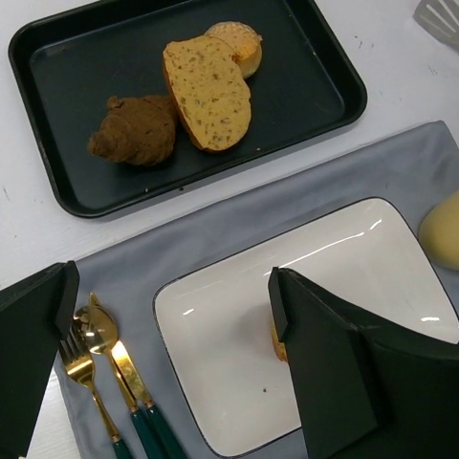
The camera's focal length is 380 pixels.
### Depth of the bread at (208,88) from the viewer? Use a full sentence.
The bread at (208,88) sits 37.1 cm from the camera.

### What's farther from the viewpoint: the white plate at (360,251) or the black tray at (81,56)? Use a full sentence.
Of the white plate at (360,251) and the black tray at (81,56), the more remote from the camera is the black tray.

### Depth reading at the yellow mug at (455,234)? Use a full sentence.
The depth of the yellow mug at (455,234) is 31.8 cm.

